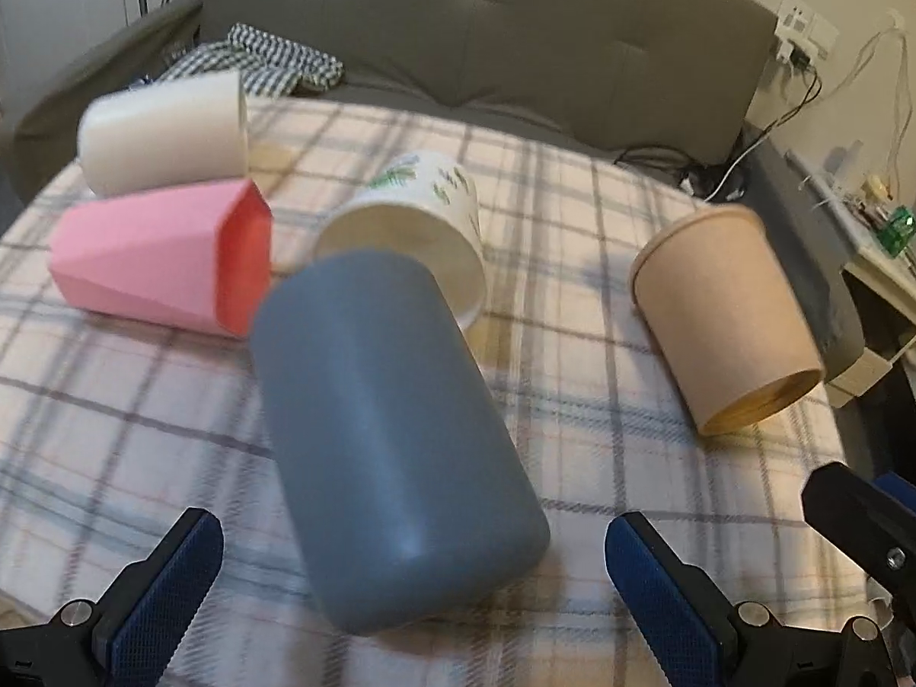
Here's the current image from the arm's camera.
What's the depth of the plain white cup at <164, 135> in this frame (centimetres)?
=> 20.9 centimetres.
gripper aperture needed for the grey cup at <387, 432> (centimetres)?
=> 6.4 centimetres.
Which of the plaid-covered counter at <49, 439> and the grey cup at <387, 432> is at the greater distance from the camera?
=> The plaid-covered counter.
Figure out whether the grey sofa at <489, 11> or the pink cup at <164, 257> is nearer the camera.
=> The pink cup.
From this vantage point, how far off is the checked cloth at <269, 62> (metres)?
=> 0.736 metres.
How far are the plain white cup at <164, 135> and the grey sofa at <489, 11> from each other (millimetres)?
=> 743 millimetres.
